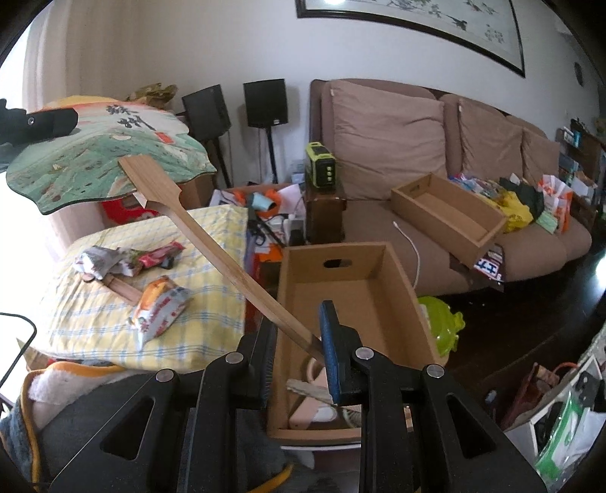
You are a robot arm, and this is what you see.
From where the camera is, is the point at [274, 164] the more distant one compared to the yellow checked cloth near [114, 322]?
yes
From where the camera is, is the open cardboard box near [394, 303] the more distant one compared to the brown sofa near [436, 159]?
no
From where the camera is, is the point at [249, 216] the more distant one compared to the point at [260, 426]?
yes
